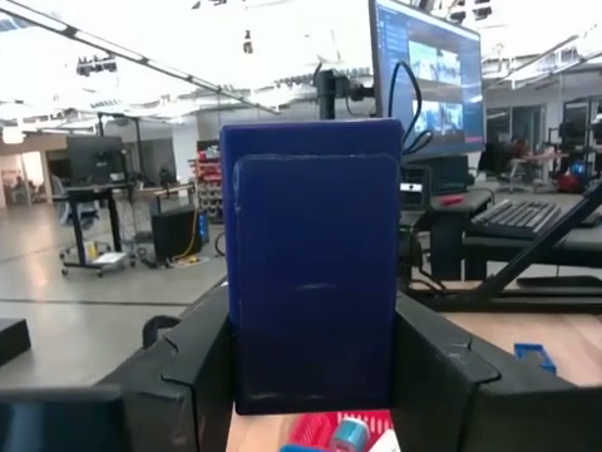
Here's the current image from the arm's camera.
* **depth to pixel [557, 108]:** 17.0 ft
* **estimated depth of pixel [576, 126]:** 17.1 ft
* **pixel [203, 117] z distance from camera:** 17.7 ft
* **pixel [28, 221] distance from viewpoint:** 17.9 ft
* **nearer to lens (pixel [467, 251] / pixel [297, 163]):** Pixel [297, 163]
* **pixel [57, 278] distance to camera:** 13.3 ft
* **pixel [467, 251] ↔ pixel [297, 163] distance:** 3.4 ft
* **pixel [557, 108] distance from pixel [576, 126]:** 1.1 ft
